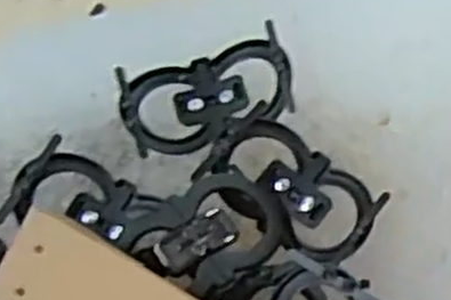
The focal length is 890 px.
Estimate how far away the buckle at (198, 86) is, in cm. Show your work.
Opposite edges: (120, 116), (290, 63)
True size ≈ 5.0 cm
Size in the image = √((290 − 120)² + (116 − 63)²) = 178 px
Distance from the camera = focal length × true size ÷ size in the image = 890 × 5.0 ÷ 178 = 25.0 cm
